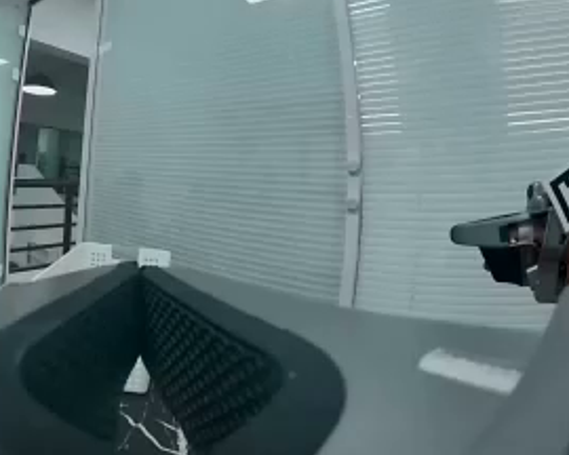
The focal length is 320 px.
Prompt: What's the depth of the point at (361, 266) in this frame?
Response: 98.8 cm

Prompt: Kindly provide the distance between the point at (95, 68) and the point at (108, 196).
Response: 64.5 cm

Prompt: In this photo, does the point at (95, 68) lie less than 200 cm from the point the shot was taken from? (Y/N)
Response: Y

